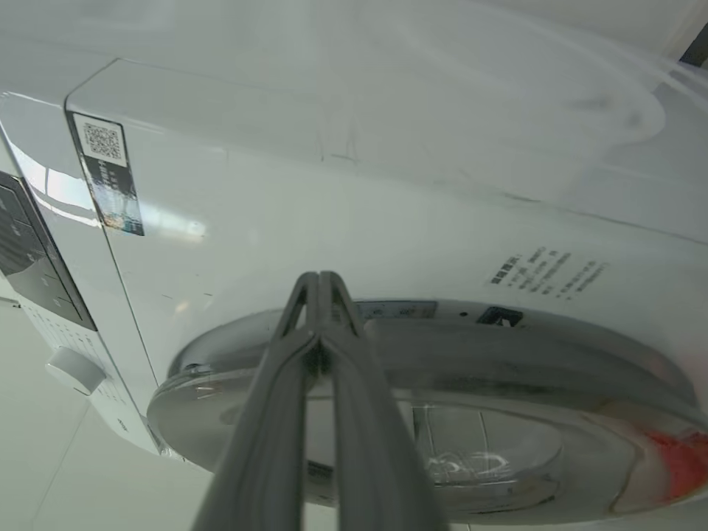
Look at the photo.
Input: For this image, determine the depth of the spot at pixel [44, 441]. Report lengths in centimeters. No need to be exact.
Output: 90 centimeters
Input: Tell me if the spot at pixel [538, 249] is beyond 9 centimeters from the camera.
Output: yes
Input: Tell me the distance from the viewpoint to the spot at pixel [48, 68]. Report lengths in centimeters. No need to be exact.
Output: 16 centimeters
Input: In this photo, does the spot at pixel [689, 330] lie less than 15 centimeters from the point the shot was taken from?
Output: no
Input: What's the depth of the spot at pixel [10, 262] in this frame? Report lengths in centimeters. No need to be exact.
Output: 24 centimeters
